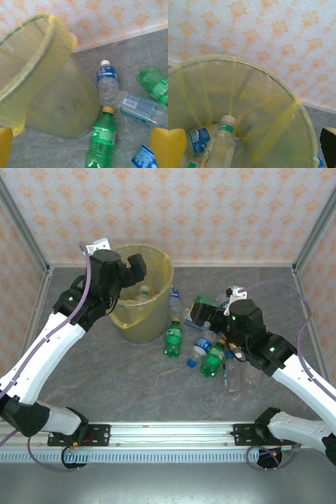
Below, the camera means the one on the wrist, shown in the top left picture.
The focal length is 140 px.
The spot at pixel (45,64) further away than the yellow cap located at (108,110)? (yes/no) No
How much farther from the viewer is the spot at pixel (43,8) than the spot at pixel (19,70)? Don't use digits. Five inches
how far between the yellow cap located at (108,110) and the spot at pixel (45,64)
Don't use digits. Nine inches
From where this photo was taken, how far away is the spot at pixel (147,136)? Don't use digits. Thirteen inches
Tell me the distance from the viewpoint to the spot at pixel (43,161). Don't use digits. Seventeen inches
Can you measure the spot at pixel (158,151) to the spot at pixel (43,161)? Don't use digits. Seventeen inches
